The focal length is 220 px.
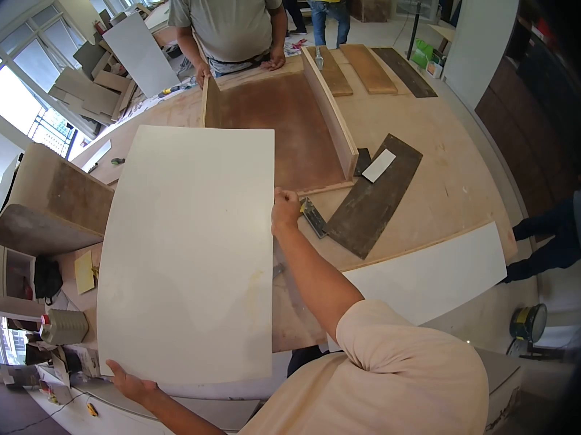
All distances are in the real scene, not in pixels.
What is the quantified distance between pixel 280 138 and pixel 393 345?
0.70 m

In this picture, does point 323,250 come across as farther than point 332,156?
No

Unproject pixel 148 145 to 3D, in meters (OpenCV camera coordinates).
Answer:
(-0.360, -0.190, 0.468)

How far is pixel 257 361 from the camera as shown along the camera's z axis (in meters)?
0.42

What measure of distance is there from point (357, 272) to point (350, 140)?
355 millimetres

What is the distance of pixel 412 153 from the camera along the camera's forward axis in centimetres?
68.2

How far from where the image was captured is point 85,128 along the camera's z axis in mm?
2023

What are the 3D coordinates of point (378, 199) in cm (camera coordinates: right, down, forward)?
(27.0, -5.5, 64.6)

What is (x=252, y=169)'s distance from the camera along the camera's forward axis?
548mm

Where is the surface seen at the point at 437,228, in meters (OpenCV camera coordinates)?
(0.480, 0.033, 0.612)

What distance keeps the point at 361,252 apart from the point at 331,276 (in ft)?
0.77

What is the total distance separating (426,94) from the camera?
2.563 ft

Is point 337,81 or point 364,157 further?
point 337,81

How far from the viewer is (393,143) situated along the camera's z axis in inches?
27.67

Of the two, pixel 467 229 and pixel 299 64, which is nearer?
pixel 467 229

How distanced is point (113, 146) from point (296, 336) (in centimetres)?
128.0

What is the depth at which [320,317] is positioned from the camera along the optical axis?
0.38m

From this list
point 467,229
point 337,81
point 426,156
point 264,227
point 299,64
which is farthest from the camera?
point 299,64

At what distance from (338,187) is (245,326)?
46.8cm

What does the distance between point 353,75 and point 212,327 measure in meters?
1.07

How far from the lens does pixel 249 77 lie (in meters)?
0.90

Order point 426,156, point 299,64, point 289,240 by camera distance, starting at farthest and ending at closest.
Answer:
point 299,64 > point 426,156 > point 289,240

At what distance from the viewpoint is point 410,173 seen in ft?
2.18
